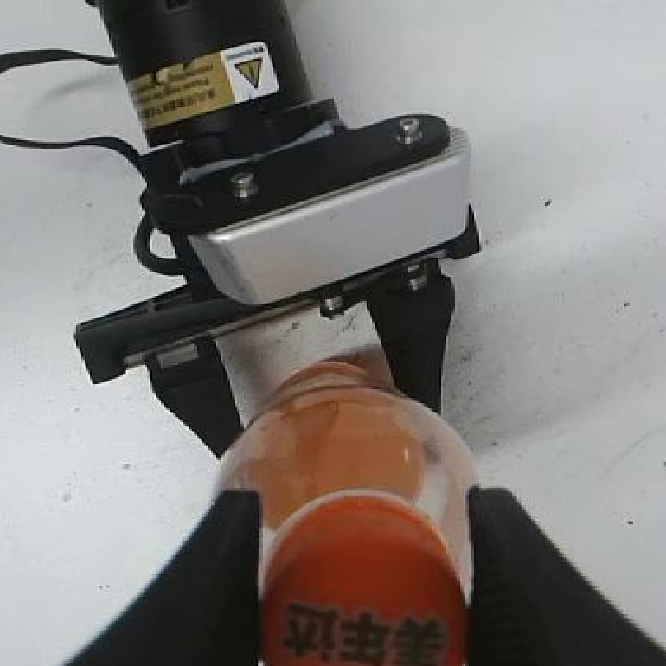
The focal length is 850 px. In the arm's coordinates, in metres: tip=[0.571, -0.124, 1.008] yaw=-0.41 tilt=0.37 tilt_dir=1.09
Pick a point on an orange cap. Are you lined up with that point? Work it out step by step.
Orange cap: at (364, 633)
Going straight down, the gripper lands at: (367, 562)
Offset right in the picture: about -0.001 m
Offset up in the picture: about -0.005 m
Picture right, in the arm's axes = (cos(yaw), sin(yaw)) = (cos(-0.41), sin(-0.41)) = (0.917, -0.399)
Picture up, in the arm's axes = (-sin(yaw), cos(yaw)) = (0.399, 0.917)
Move = offset right * picture right + offset up * picture up = -0.001 * (0.917, -0.399) + (-0.005) * (0.399, 0.917) = (-0.003, -0.004) m
New position = tip + move = (0.571, -0.124) + (-0.003, -0.004) = (0.568, -0.128) m
Length of the move = sqrt((-0.003)^2 + (-0.004)^2) = 0.005 m
Lined up (within 0.02 m)? 0.005 < 0.02, so yes
